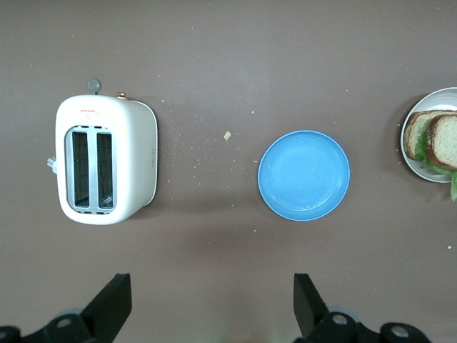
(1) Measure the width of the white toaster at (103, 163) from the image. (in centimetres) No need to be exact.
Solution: ~19 centimetres.
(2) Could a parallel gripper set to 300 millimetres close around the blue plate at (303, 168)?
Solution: Yes.
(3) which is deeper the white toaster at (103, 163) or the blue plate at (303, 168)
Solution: The blue plate.
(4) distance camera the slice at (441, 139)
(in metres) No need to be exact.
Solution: ~0.52 metres.
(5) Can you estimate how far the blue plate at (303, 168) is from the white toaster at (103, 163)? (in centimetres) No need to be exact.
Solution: ~41 centimetres.
